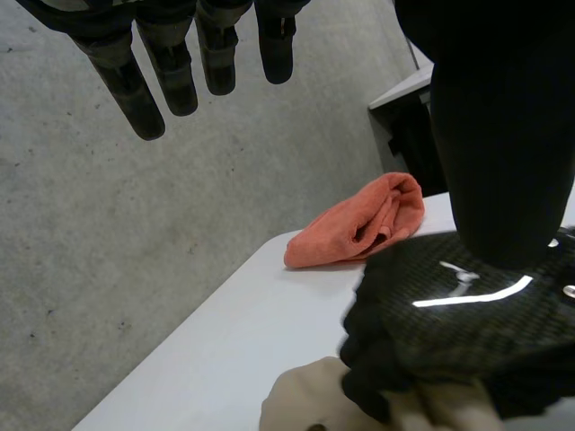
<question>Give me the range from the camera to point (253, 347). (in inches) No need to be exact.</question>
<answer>approx. 19 in</answer>
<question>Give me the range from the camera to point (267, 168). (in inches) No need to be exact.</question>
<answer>approx. 40 in</answer>
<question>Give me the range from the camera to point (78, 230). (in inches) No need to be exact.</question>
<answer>approx. 24 in</answer>
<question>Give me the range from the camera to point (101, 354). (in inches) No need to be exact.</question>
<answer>approx. 23 in</answer>
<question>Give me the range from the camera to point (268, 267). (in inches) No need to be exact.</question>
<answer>approx. 30 in</answer>
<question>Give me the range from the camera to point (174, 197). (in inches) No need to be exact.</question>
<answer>approx. 30 in</answer>
